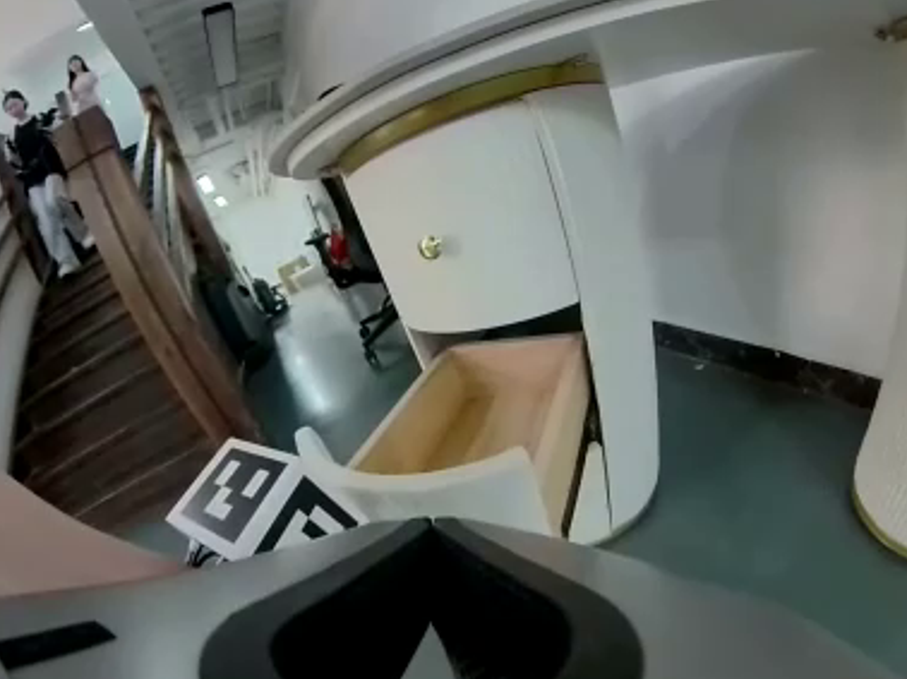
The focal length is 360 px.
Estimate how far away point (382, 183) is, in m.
0.371
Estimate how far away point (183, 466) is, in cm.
120.3
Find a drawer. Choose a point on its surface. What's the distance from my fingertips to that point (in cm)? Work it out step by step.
Where the fingertips would meet: at (421, 505), depth ≈ 10.7 cm
Drawer: at (471, 183), depth ≈ 33.4 cm
Forward = object depth - fingertip depth = 33.4 - 10.7 = 22.7 cm
Right of the fingertips ≈ 3.4 cm
Down from the fingertips ≈ -20.0 cm
Total distance = √(forward² + right² + down²) = √(22.7² + 3.4² + (-20.0)²) = 30.4 cm
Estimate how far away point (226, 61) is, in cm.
211.8
